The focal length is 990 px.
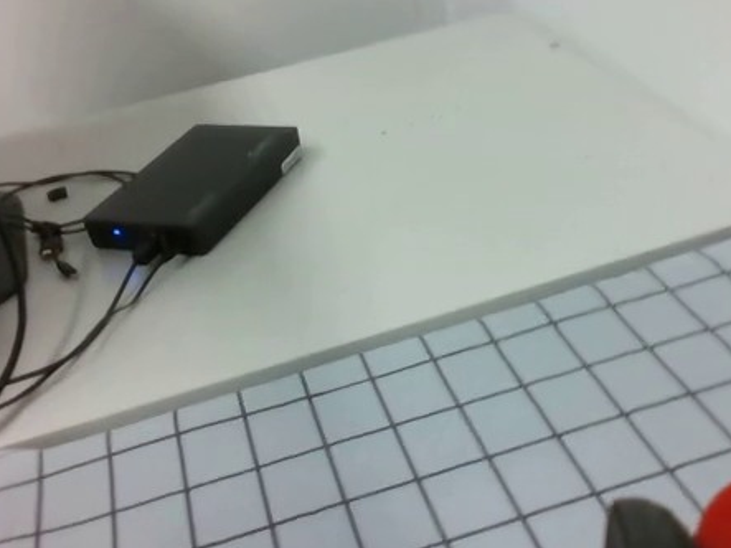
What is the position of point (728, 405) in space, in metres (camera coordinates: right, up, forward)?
(0.191, -0.069, 0.522)

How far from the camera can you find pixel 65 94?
1231 millimetres

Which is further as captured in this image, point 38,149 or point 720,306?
point 38,149

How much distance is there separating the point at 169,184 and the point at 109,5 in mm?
393

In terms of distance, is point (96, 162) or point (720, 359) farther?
point (96, 162)

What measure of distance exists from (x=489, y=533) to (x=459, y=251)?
0.320m

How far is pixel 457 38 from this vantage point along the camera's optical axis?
3.894ft

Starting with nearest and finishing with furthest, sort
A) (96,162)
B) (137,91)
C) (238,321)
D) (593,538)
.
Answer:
(593,538), (238,321), (96,162), (137,91)

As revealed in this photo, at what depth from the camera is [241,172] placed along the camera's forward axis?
0.902 m

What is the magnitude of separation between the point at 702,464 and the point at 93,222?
0.575 meters

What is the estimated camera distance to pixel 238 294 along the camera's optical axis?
767mm

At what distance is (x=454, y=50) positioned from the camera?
1.157 meters

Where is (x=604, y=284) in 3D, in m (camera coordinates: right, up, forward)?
(0.156, -0.007, 0.648)

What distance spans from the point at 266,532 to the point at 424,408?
0.118 metres

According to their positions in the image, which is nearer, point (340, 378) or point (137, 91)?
point (340, 378)

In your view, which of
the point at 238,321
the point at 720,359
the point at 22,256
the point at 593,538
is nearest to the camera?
the point at 593,538

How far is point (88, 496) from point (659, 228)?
43.0 centimetres

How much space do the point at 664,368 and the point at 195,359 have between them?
320 mm

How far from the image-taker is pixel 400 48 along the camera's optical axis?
1.198 m

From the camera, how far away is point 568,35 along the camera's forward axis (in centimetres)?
104.4

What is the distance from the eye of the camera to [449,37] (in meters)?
1.197

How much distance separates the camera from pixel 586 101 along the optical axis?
3.141 feet

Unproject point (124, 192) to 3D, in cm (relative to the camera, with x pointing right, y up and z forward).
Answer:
(-21.7, 7.4, 91.1)
